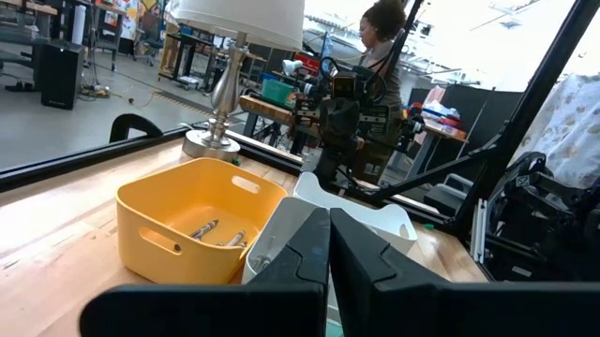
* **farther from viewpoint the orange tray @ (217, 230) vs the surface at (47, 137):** the surface at (47, 137)
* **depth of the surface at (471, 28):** 434.2 cm
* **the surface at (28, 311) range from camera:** 24.3 cm
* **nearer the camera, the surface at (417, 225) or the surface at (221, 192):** the surface at (221, 192)
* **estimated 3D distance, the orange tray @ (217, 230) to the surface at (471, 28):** 514.5 cm
